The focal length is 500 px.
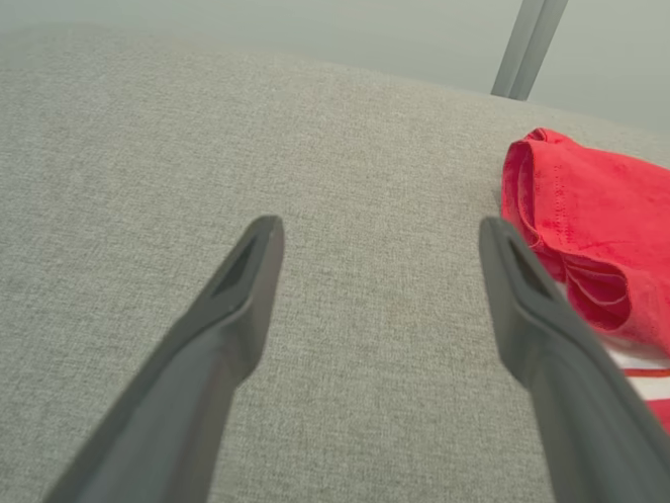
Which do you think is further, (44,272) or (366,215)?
(366,215)

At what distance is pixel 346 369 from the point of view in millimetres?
214

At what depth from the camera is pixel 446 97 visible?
436 mm

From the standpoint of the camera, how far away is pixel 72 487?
0.060 metres

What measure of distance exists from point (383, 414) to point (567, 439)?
14.3 centimetres

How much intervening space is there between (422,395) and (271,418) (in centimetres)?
6.3

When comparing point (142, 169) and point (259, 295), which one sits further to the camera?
point (142, 169)

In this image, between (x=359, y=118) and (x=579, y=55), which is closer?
(x=359, y=118)

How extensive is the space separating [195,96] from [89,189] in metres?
0.123

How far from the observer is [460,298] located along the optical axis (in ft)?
0.809

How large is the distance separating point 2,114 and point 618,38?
806 mm

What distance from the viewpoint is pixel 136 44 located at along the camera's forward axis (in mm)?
431

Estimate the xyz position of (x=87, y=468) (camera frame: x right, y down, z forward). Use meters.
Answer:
(-0.029, 0.025, 0.061)

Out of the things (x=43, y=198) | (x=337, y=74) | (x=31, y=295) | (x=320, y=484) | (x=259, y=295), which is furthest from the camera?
(x=337, y=74)

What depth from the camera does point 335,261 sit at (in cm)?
25.3

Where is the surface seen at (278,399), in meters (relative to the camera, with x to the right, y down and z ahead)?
(-0.022, 0.058, 0.203)

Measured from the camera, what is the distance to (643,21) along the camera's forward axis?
27.34 inches

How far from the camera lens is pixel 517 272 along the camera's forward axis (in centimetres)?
8.8

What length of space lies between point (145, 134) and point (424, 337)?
0.214 meters

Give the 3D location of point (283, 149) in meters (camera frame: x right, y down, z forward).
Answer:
(-0.033, -0.067, 0.319)

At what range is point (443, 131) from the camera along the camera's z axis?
37.0 cm

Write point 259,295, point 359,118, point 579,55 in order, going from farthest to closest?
1. point 579,55
2. point 359,118
3. point 259,295

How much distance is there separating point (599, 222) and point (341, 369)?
15.7cm
